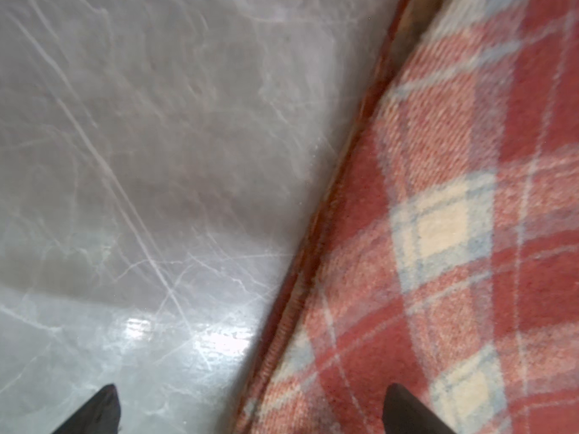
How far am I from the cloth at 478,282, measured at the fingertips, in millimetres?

112 mm

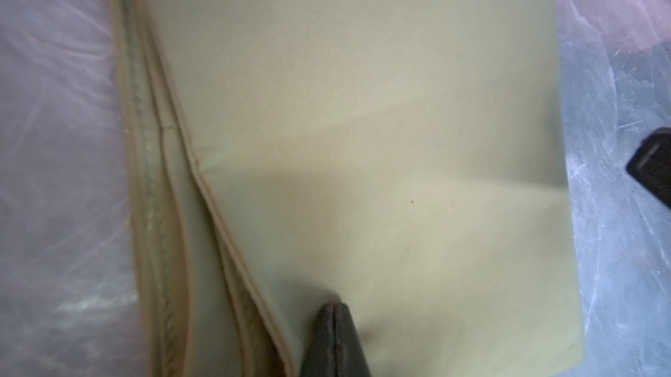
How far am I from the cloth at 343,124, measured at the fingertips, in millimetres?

69 mm

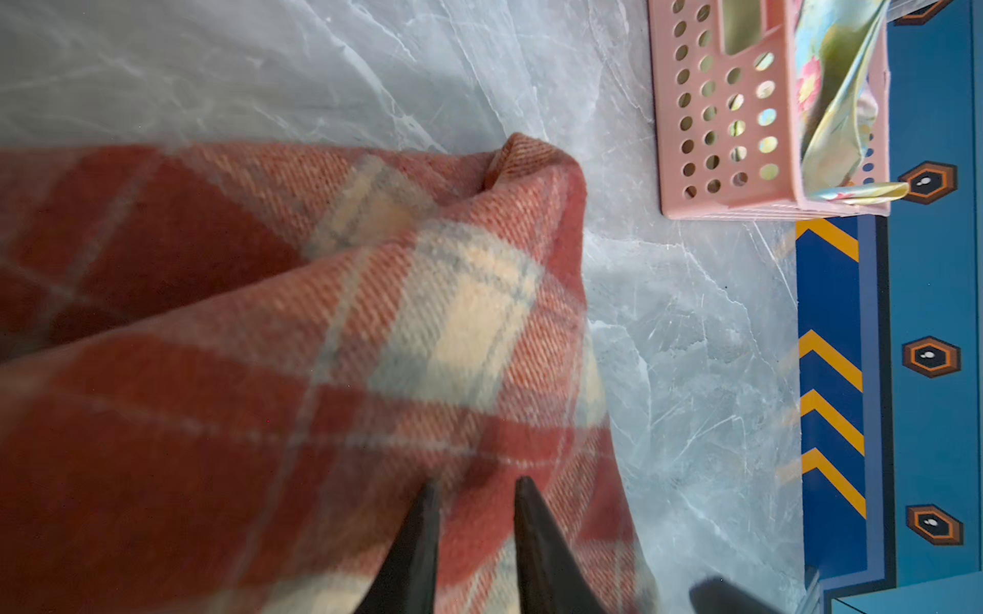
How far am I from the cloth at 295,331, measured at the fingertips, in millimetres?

63 mm

